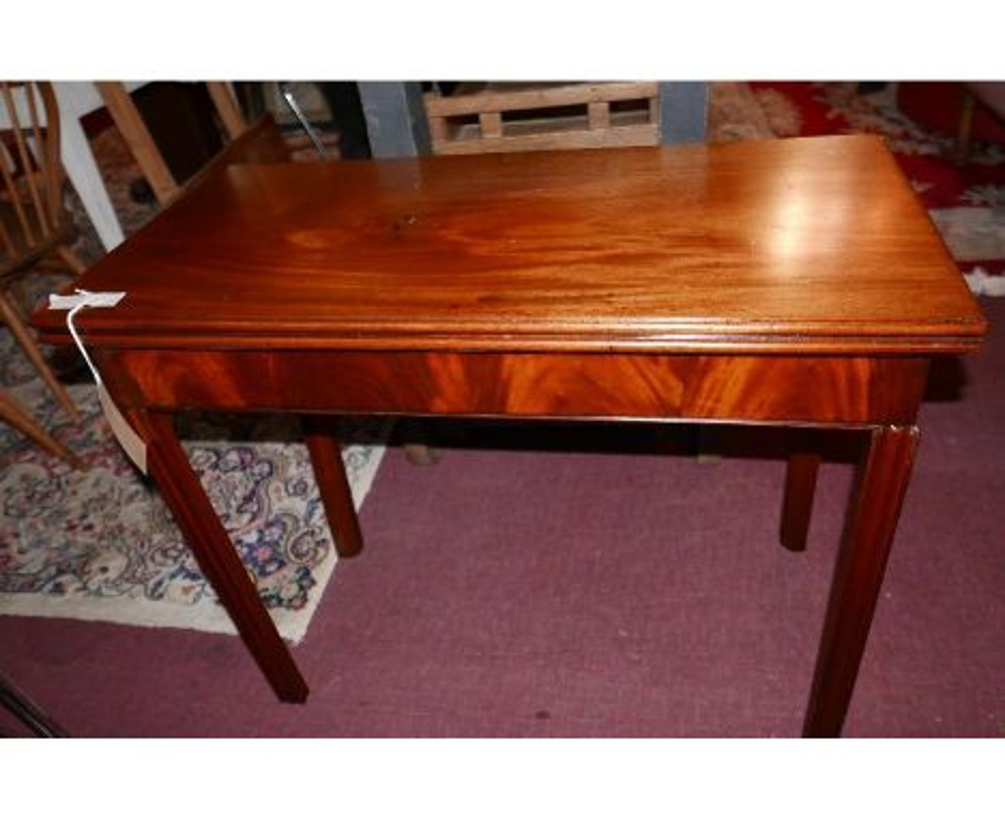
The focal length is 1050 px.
I need to know which is nearer the camera, the table apron or the chair leg at (965, 132).
The table apron.

What does the table apron measure lengthwise? Answer in centimeters. Round it. Don't use digits.
Eighty-one centimetres.

Could a parallel gripper set to 10 centimetres close around the tapered wooden leg at (860, 576)?
Yes.

How wide is the chair leg at (965, 132), for grasping purposes? Answer in centimeters. Round it. Don't use digits.
Three centimetres.

What's the as-the-crow-flies distance from the tapered wooden leg at (860, 576) to the table apron at (522, 387)? Answer in centimeters. Round it. Don't use digits.
Forty-one centimetres.

